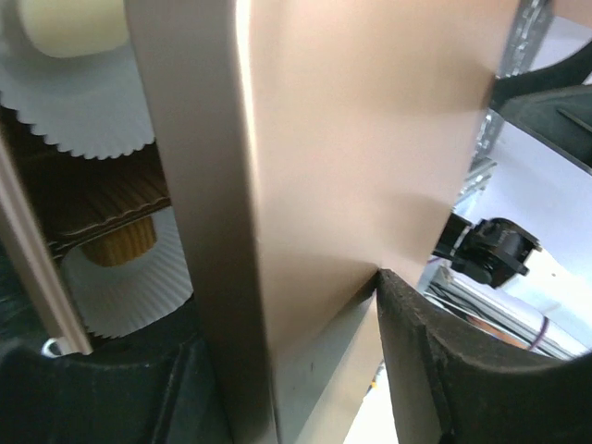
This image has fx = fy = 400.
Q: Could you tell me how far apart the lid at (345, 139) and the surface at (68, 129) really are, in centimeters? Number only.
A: 12.7
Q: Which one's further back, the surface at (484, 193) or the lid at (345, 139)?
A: surface at (484, 193)
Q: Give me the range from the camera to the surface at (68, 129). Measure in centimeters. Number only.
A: 16.0
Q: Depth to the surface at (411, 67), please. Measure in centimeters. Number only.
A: 10.7
